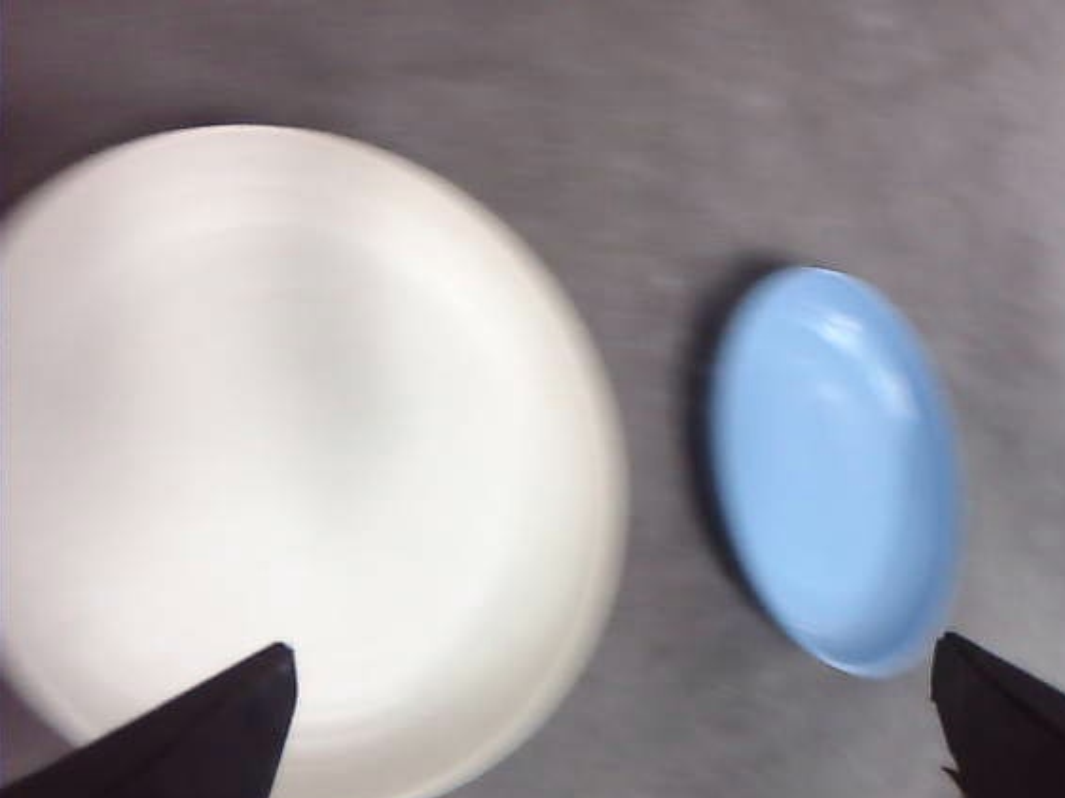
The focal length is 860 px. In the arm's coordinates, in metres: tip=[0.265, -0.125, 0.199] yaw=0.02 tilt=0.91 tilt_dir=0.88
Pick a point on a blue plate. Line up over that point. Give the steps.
Blue plate: at (836, 465)
Spot straight below the gripper: (235, 690)
Offset right in the image ~ 0.287 m
Offset up in the image ~ 0.115 m
Image right, in the arm's axes = (cos(yaw), sin(yaw)) = (cos(0.02), sin(0.02)) = (1.000, 0.020)
Image up, in the arm's axes = (-sin(yaw), cos(yaw)) = (-0.020, 1.000)
Move = offset right * image right + offset up * image up = 0.287 * (1.000, 0.020) + 0.115 * (-0.020, 1.000) = (0.285, 0.121) m
Goal = tip + move = (0.265, -0.125) + (0.285, 0.121) = (0.550, -0.004) m
Length of the move = sqrt(0.285**2 + 0.121**2) = 0.310 m
Lined up before moving (within 0.02 m)? 0.310 >= 0.02, so no
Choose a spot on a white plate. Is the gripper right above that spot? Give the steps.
White plate: at (285, 457)
Spot straight below the gripper: (235, 690)
Offset right in the image ~ 0.005 m
Offset up in the image ~ 0.070 m
Image right, in the arm's axes = (cos(yaw), sin(yaw)) = (cos(0.02), sin(0.02)) = (1.000, 0.020)
Image up, in the arm's axes = (-sin(yaw), cos(yaw)) = (-0.020, 1.000)
Move = offset right * image right + offset up * image up = 0.005 * (1.000, 0.020) + 0.070 * (-0.020, 1.000) = (0.004, 0.070) m
Goal = tip + move = (0.265, -0.125) + (0.004, 0.070) = (0.269, -0.055) m
Length of the move = sqrt(0.004**2 + 0.070**2) = 0.070 m
Lined up (within 0.02 m)? 0.070 >= 0.02, so no
